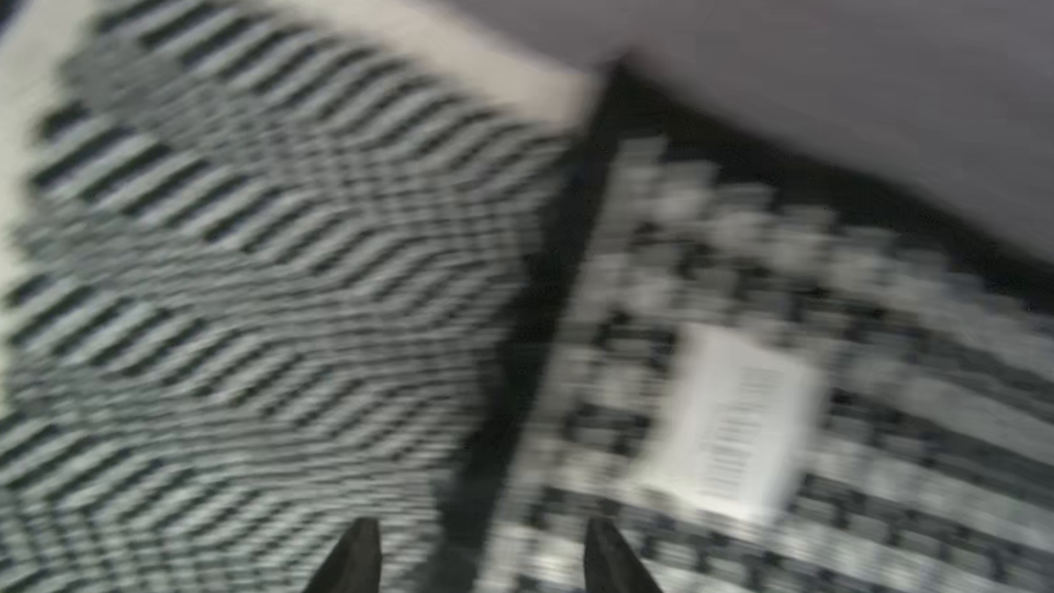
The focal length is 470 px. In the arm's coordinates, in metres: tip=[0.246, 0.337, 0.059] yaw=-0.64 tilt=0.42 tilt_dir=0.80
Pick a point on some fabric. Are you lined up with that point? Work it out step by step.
Fabric: pixel (974, 546)
Going straight down, the gripper lands at: (494, 444)
Offset right in the picture: about 0.159 m
Offset up in the picture: about -0.034 m
Picture right, in the arm's axes = (cos(yaw), sin(yaw)) = (cos(-0.64), sin(-0.64)) = (0.802, -0.597)
Picture up, in the arm's axes = (-sin(yaw), cos(yaw)) = (0.597, 0.802)
Move = offset right * picture right + offset up * picture up = 0.159 * (0.802, -0.597) + (-0.034) * (0.597, 0.802) = (0.107, -0.122) m
Target = tip + move = (0.246, 0.337) + (0.107, -0.122) = (0.353, 0.215) m
Distance to move = sqrt(0.107^2 + (-0.122)^2) = 0.162 m
Lined up (within 0.02 m)? 0.162 >= 0.02, so no
